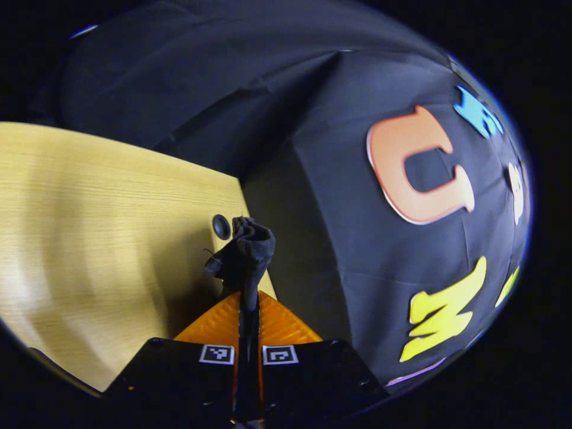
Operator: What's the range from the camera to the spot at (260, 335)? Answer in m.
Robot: ~0.080 metres
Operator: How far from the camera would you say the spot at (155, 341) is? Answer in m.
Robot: ~0.052 metres
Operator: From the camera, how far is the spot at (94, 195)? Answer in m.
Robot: ~0.131 metres
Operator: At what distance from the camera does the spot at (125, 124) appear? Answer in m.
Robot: ~0.346 metres
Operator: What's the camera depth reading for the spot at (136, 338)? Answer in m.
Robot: ~0.109 metres
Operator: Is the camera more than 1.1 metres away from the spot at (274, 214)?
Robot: no
